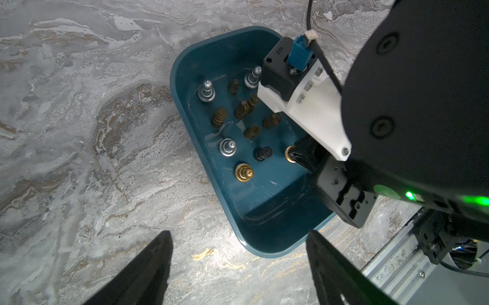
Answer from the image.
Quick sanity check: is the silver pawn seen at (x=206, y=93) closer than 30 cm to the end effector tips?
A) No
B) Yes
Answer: B) Yes
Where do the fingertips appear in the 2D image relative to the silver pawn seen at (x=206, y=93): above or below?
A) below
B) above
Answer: A) below
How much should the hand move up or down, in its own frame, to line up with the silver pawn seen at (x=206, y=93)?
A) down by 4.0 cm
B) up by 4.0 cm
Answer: B) up by 4.0 cm
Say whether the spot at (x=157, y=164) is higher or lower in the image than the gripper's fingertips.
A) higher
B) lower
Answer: A) higher
